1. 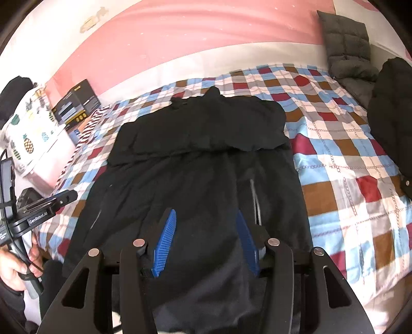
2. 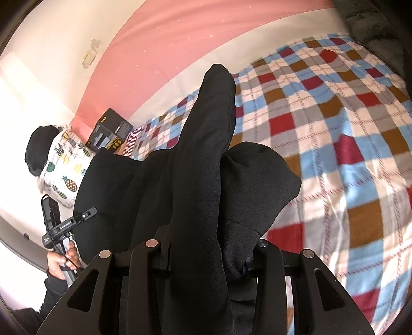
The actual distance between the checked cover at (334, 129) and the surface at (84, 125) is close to 166.1 centimeters.
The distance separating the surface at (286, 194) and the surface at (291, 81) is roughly 52.8 centimeters.
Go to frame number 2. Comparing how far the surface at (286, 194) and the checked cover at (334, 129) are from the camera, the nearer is the surface at (286, 194).
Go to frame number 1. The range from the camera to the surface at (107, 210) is 31.4 centimeters.
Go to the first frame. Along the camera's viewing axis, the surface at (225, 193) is 26.7 centimeters out.
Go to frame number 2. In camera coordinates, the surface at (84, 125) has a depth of 110.1 centimeters.
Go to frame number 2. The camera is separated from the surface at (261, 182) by 10.1 centimeters.
